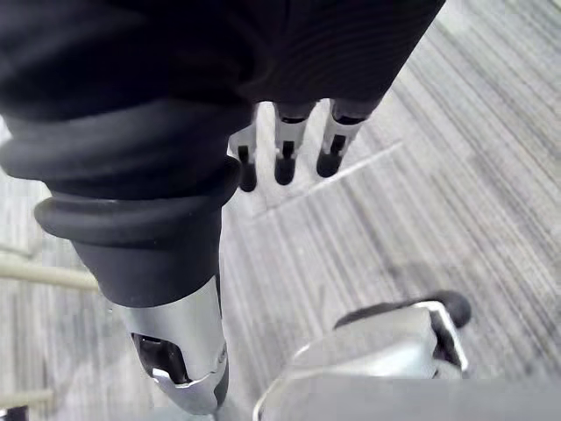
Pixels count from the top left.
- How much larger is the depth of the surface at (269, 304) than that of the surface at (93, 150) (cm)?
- ~44.8 cm
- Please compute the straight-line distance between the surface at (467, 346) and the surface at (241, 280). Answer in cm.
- ~37.9 cm
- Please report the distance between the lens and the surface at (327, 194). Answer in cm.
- ~51.0 cm
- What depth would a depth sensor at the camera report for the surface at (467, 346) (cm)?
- ~37.4 cm
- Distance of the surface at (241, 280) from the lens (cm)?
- ~52.9 cm
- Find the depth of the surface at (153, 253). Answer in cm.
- ~6.7 cm
